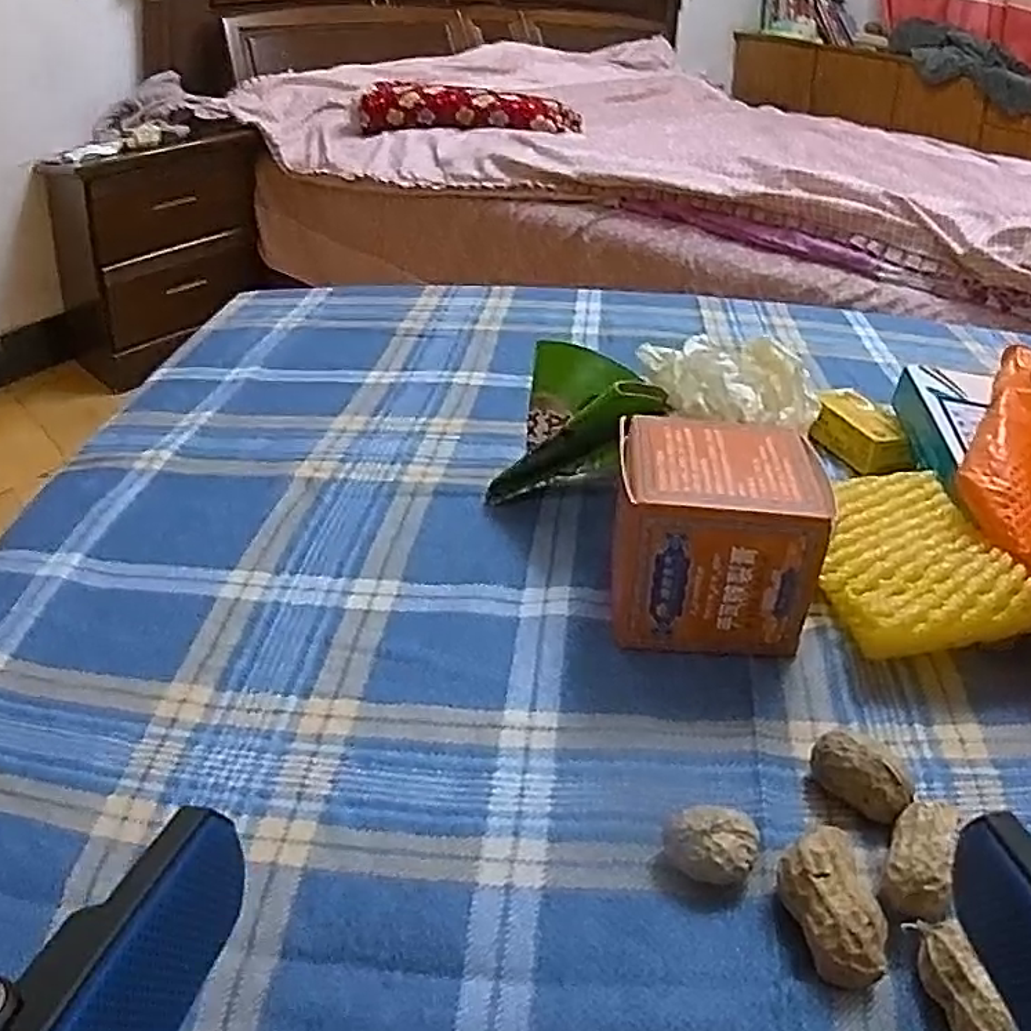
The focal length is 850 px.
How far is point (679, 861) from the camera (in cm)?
15.7
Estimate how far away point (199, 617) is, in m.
0.213
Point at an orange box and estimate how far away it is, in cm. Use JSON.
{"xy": [725, 515], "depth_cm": 19.0}
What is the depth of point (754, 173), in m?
1.094
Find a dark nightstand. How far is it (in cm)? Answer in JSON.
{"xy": [158, 242], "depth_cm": 151.2}
